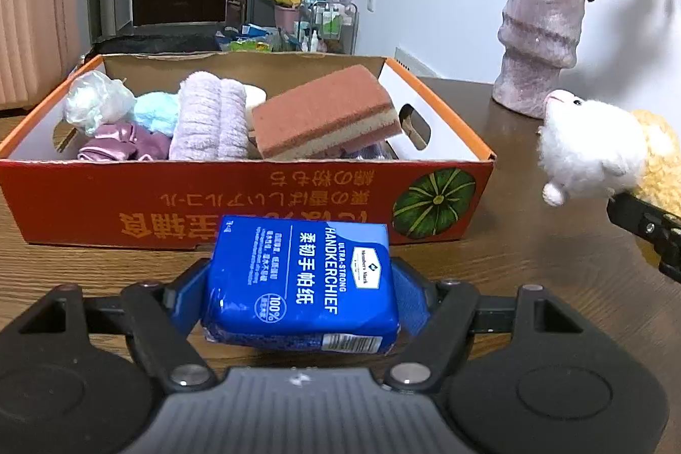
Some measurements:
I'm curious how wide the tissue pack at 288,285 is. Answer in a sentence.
A gripper closing on the tissue pack at 288,285 needs an opening of about 6.6 cm.
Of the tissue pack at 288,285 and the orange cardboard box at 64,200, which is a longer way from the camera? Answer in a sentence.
From the camera's viewpoint, the farther of the tissue pack at 288,285 and the orange cardboard box at 64,200 is the orange cardboard box.
